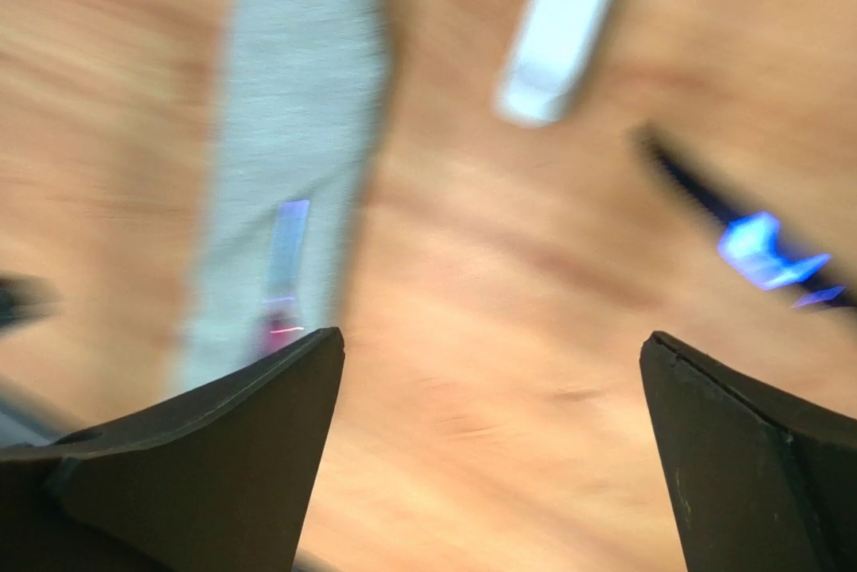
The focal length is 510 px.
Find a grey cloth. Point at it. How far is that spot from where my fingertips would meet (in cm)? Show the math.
Where the fingertips would meet: at (487, 343), depth ≈ 14.9 cm
Grey cloth: at (308, 66), depth ≈ 25.6 cm
Ahead = object depth − fingertip depth = 25.6 − 14.9 = 10.7 cm
Right of the fingertips ≈ -9.1 cm
Down from the fingertips ≈ -12.7 cm
Straight-line distance = √(ahead² + right² + down²) = √(10.7² + (-9.1)² + (-12.7)²) = 18.9 cm
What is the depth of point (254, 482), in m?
0.096
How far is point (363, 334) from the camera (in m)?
0.297
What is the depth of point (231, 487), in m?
0.088
